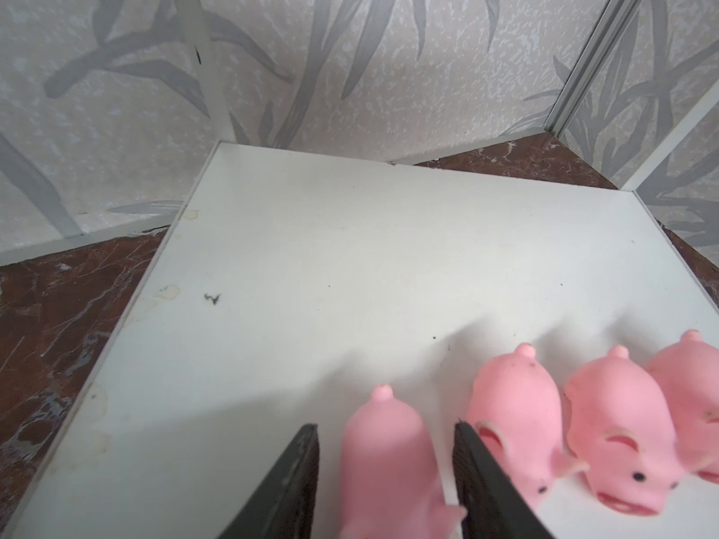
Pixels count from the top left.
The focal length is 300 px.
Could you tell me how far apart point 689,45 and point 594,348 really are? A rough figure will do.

23 inches.

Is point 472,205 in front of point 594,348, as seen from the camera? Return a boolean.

False

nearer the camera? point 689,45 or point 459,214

Point 459,214.

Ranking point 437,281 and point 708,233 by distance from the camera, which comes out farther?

Point 708,233.

